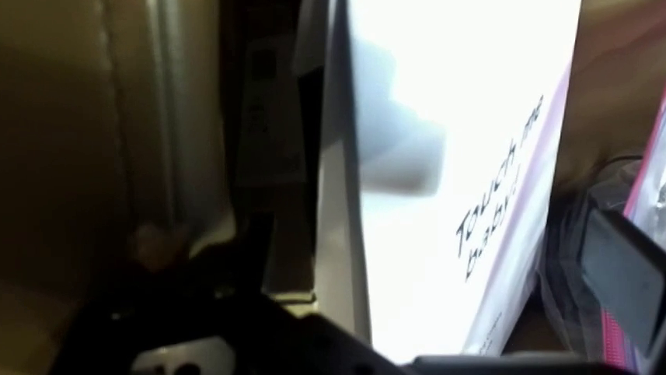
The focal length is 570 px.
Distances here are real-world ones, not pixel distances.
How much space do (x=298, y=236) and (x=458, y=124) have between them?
6.7 centimetres

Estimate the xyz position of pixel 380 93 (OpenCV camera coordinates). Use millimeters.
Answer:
(12, -23, 138)

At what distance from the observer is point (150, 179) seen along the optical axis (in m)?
0.11

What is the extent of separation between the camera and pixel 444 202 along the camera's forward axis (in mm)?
202

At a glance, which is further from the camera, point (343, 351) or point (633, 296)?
point (633, 296)

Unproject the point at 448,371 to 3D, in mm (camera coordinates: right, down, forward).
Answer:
(19, 30, 95)

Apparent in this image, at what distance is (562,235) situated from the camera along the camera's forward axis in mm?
385

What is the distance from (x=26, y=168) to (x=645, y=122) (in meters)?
0.36

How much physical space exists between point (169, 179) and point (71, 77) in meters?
0.03

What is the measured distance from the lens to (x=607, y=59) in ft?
1.08

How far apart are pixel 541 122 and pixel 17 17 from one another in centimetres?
26.5

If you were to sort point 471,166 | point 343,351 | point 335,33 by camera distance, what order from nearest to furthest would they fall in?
point 343,351 < point 335,33 < point 471,166

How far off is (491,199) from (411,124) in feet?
0.36

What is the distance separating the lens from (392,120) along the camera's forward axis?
0.15m

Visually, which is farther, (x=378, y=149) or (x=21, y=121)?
(x=378, y=149)

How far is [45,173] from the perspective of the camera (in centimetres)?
9.8

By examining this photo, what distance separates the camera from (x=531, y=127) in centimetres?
27.9

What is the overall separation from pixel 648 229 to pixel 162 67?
0.32 metres

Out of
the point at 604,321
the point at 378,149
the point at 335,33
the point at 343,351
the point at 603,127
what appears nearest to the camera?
the point at 343,351

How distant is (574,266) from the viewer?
37.0 centimetres

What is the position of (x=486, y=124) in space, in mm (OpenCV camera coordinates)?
(58, -24, 215)

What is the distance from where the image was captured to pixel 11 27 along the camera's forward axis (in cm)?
8.5

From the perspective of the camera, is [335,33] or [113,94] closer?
[113,94]
